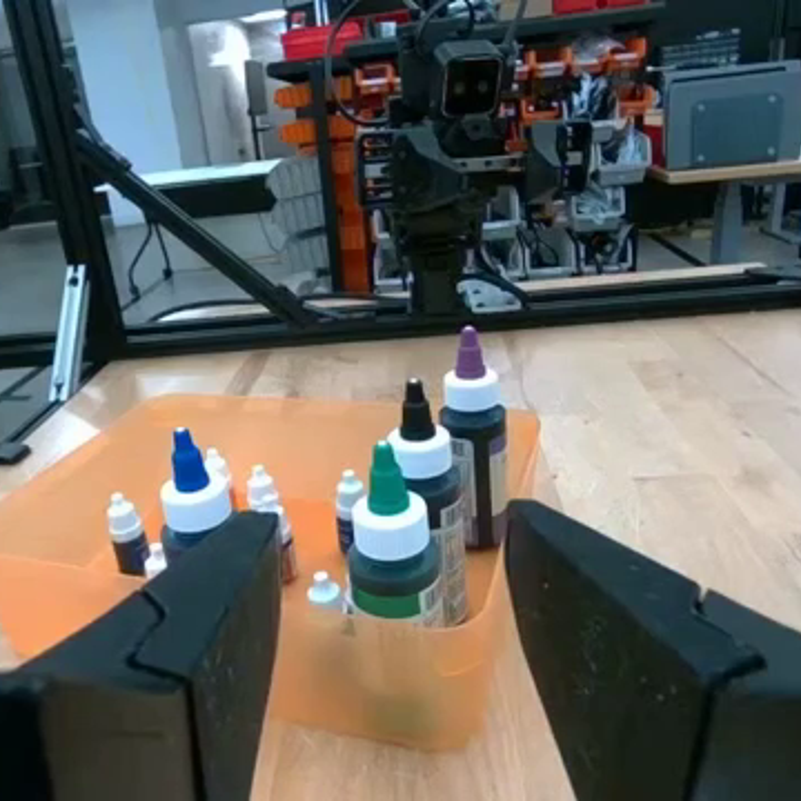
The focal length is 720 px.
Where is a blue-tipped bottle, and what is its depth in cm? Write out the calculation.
Pixel: (196, 503)
Opposite edges: (161, 495), (227, 492)
Apparent size = sqrt((227 - 161)^2 + (495 - 492)^2) = 66 px
Real size: about 2.7 cm
Depth = focal length * real size / apparent size = 720 * 2.7 / 66 = 29.5 cm
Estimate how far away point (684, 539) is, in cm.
38.1
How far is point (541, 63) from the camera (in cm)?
180.3
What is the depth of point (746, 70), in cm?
177.9
